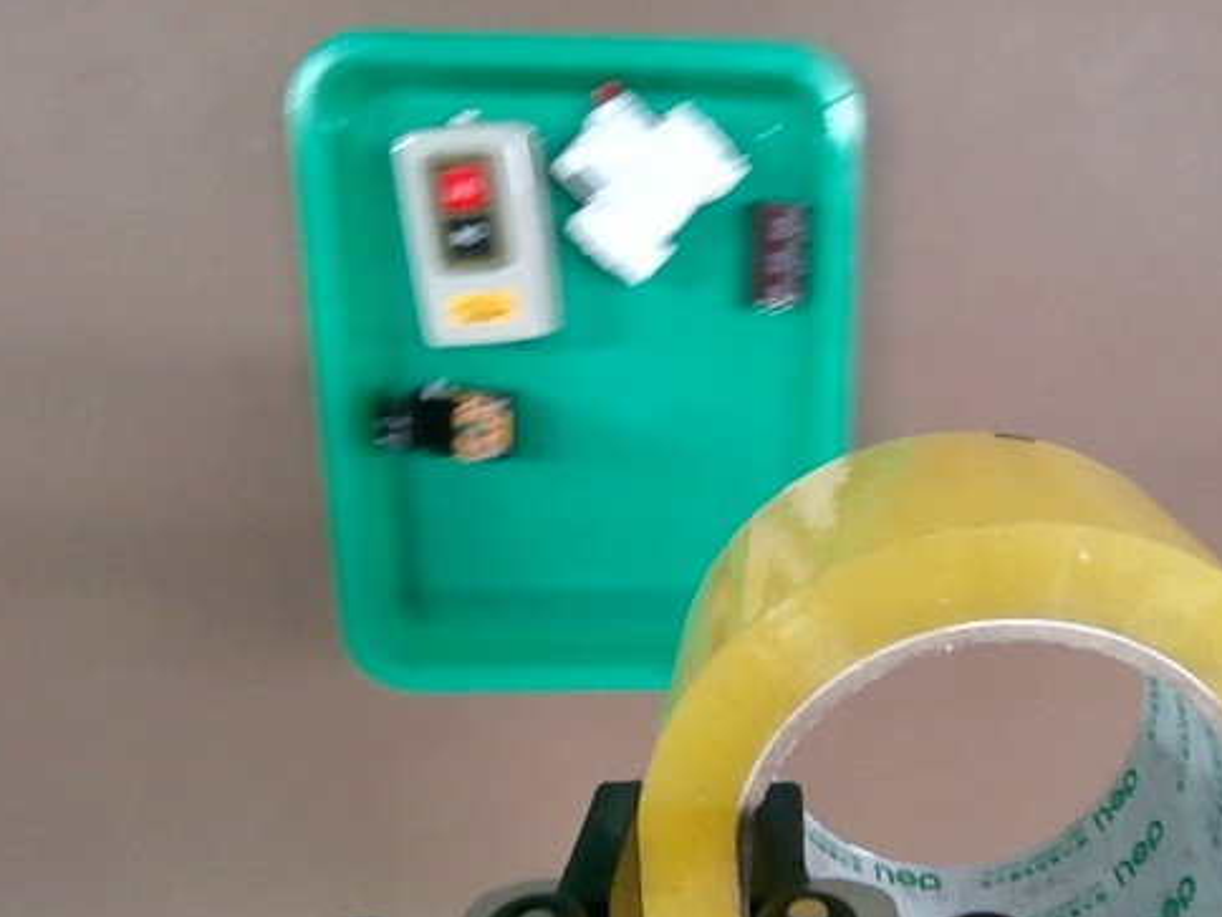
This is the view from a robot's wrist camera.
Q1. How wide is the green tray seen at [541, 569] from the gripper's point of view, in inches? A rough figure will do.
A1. Around 10 in

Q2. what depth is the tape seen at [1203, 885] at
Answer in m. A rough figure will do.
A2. Around 0.16 m

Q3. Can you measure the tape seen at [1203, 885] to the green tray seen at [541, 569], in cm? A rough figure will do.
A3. Around 43 cm

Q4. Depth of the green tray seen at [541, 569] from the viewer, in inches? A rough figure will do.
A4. Around 21 in

